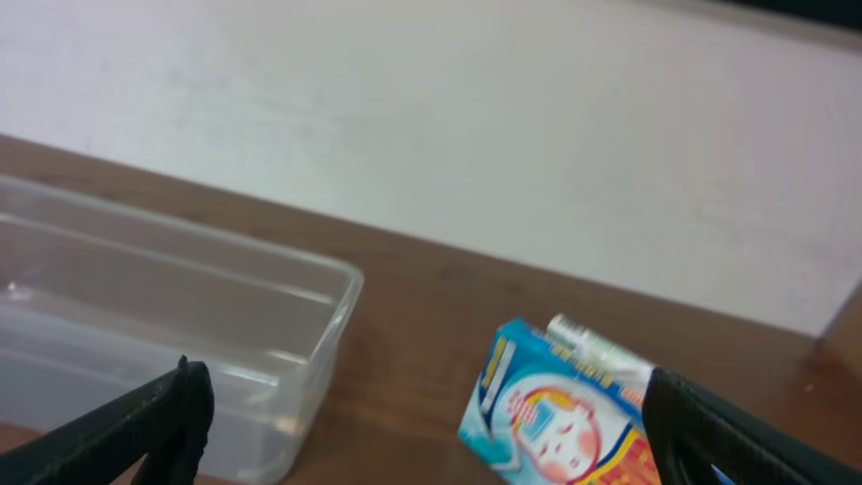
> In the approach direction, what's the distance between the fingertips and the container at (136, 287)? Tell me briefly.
It's 23.2cm.
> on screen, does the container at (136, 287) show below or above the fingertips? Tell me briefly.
The container at (136, 287) appears above the fingertips in the picture.
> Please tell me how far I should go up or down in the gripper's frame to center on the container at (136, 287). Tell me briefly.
Move the gripper 11.0cm down.
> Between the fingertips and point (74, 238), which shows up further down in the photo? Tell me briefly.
The fingertips are further down in the photo.
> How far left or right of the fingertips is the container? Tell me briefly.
For the container: 23.8cm left.
